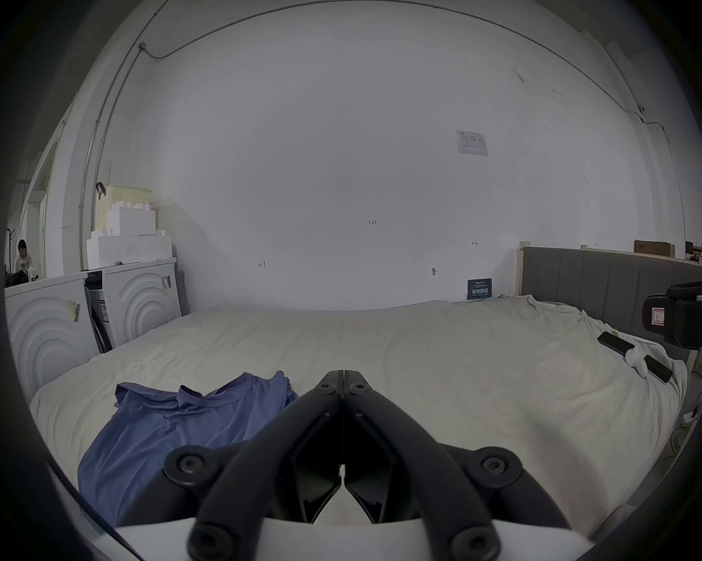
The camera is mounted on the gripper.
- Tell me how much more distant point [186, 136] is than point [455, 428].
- 765 mm
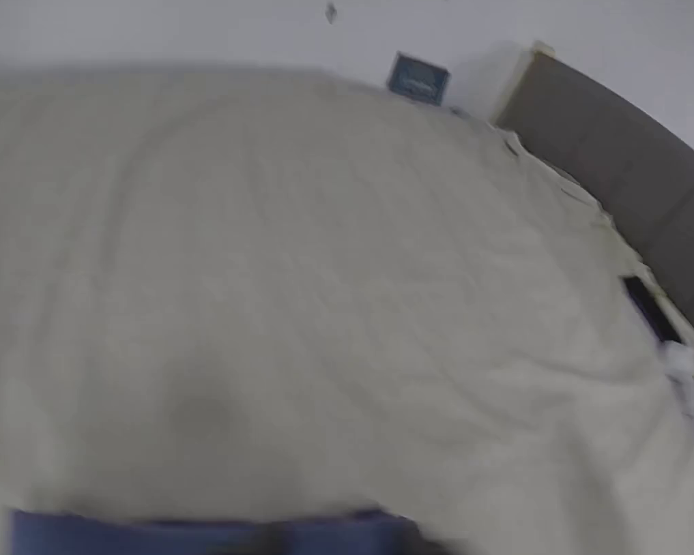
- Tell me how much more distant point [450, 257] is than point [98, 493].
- 297 mm
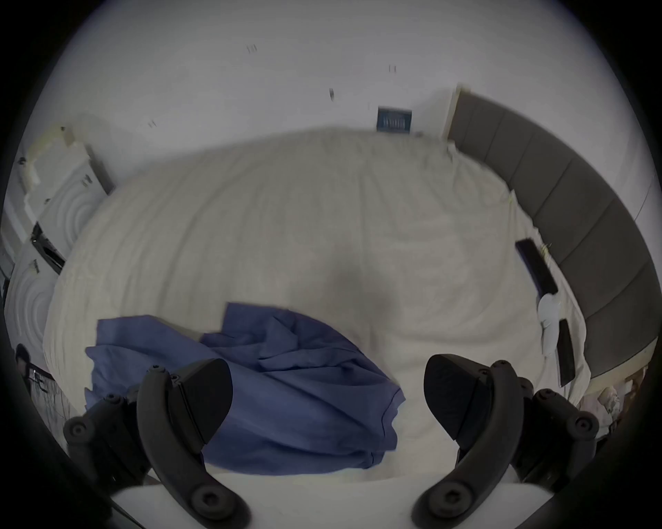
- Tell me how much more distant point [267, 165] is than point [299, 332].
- 275 mm
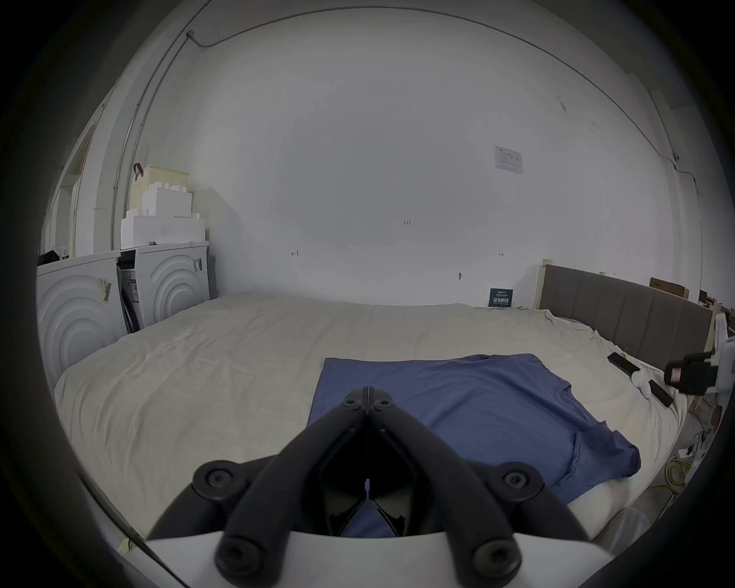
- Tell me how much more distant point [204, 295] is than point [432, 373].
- 607 mm
